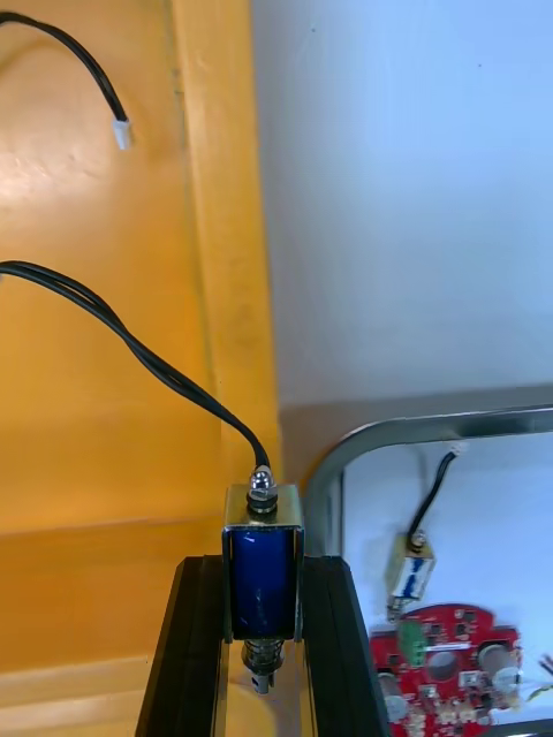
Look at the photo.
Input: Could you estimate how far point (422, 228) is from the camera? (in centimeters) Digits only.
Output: 17.8
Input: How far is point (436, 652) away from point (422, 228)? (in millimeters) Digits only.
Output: 225
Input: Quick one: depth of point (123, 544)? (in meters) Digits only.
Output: 0.198
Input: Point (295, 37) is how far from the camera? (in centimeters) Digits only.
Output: 15.4
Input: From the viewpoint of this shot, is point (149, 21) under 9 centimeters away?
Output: No.
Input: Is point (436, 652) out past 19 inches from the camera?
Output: No.
